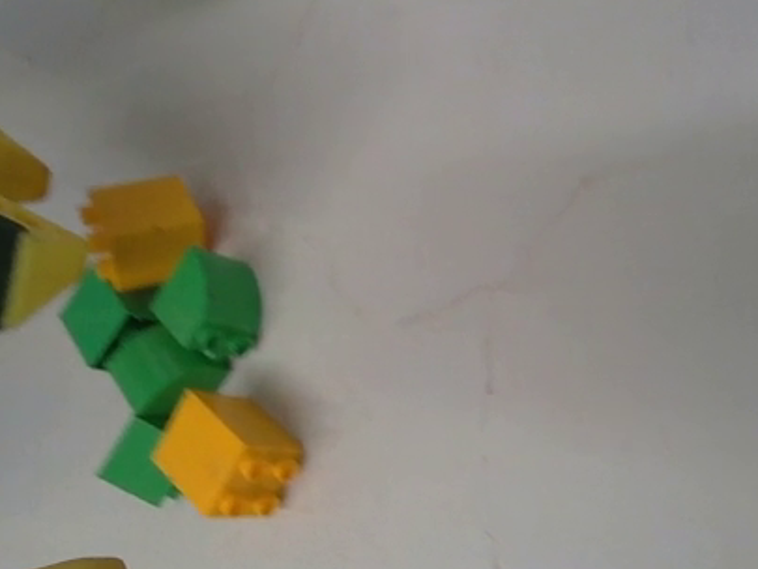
Teleop here, how wide is the yellow brick at (225, 455) so I can set the jaws in centimetres? A rough figure will do. Don't use digits.
five centimetres
How far back from the lens is the yellow brick at (225, 455) in centimetres? A rough figure will do. Don't use digits.
twenty-six centimetres
